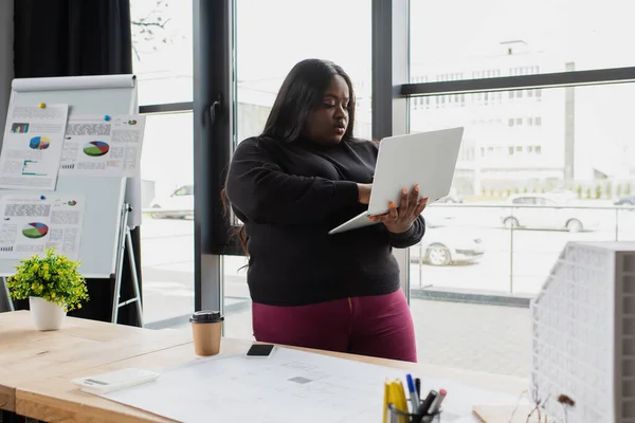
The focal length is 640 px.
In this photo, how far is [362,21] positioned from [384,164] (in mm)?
1593

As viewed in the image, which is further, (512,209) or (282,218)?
(512,209)

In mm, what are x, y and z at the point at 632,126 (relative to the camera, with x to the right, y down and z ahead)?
(1163, -315, 2359)

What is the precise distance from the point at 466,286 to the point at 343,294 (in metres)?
1.21

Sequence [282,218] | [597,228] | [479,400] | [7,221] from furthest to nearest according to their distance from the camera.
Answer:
[7,221] > [597,228] > [282,218] > [479,400]

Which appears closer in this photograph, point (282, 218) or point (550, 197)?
point (282, 218)

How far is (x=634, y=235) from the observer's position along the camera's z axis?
2.37 meters

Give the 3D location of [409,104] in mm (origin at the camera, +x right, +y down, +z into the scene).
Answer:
(401, -471, 2801)

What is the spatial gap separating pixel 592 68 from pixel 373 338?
1478 mm

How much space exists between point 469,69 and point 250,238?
1.36 meters

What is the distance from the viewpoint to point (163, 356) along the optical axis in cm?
148

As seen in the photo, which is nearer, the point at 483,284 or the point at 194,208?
the point at 483,284

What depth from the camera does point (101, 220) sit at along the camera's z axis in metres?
2.97

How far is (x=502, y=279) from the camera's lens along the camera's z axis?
8.77 ft

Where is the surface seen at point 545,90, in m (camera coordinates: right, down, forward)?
(0.90, -0.48, 2.52)

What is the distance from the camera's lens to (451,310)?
2.78 m

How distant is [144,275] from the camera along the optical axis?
11.5ft

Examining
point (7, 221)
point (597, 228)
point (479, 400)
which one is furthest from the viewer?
point (7, 221)

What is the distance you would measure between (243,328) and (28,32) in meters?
2.00

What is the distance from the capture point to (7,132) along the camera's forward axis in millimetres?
3158

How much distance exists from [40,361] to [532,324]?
1.12m

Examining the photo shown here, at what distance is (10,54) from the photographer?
3600mm

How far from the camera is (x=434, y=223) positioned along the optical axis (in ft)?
9.04
